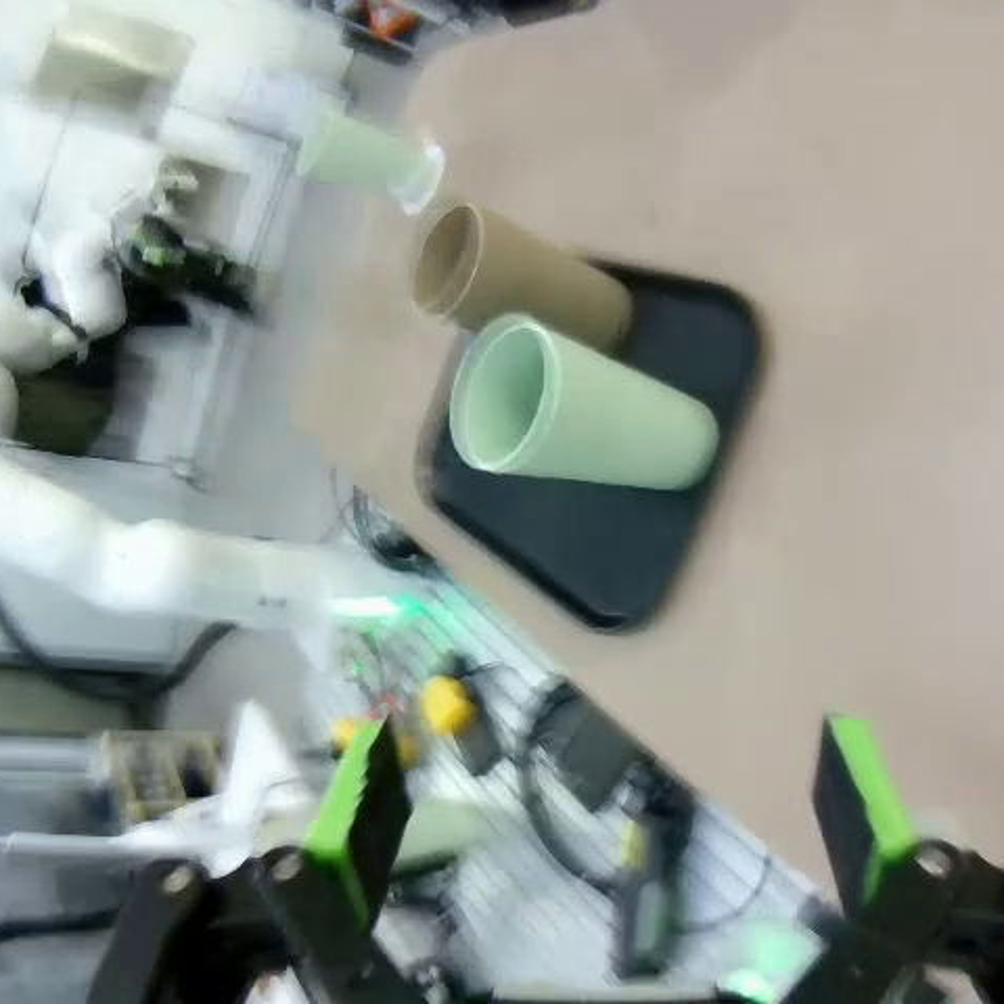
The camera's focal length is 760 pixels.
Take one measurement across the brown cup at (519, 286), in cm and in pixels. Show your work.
Real size ≈ 16.8 cm
Opposite edges: (422, 245), (624, 332)
Size in pixels = √((624 - 422)² + (332 - 245)²) = 220 px
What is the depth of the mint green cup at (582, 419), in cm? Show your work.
Real size ≈ 7.4 cm
Opposite edges: (554, 477), (612, 361)
Size in pixels = √((612 - 554)² + (477 - 361)²) = 130 px
Depth = focal length · real size / size in pixels = 760 · 7.4 / 130 = 43.3 cm
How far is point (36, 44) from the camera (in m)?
2.448
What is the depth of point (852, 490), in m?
0.437
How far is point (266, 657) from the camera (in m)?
2.931
